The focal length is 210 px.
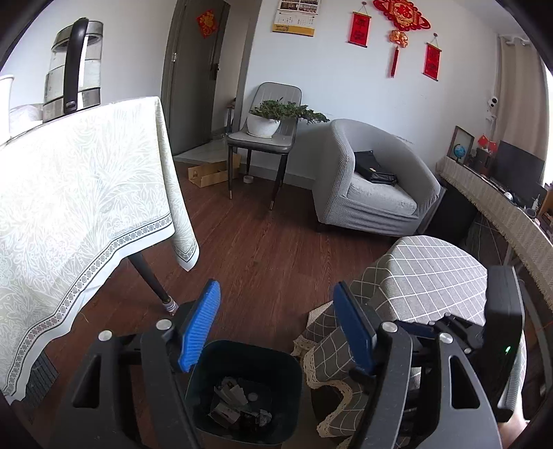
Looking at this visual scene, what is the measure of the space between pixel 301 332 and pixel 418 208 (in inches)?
38.47

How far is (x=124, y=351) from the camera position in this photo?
0.207 feet

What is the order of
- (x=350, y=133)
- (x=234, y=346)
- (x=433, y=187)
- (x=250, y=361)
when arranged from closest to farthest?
(x=234, y=346) → (x=250, y=361) → (x=433, y=187) → (x=350, y=133)

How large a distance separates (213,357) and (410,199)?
49.74 inches

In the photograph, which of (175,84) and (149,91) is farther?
(175,84)

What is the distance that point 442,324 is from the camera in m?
0.154

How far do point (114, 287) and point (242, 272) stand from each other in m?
0.603

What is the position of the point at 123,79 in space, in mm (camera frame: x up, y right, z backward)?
(1164, -1183, -1015)

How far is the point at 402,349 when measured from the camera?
0.215ft

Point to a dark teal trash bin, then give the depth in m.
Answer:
(297, 373), 0.373 m

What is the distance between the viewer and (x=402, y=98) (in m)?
1.170

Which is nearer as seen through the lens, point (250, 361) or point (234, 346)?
point (234, 346)

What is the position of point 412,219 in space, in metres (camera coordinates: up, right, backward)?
(0.056, 0.831, -1.094)

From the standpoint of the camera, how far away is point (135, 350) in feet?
0.214

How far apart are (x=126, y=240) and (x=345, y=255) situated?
1066 mm

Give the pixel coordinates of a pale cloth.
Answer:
[69,207]

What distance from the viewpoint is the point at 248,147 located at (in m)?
1.209

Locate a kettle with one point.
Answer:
[74, 66]

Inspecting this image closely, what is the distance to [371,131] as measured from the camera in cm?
132.1

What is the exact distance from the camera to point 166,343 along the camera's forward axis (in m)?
0.071
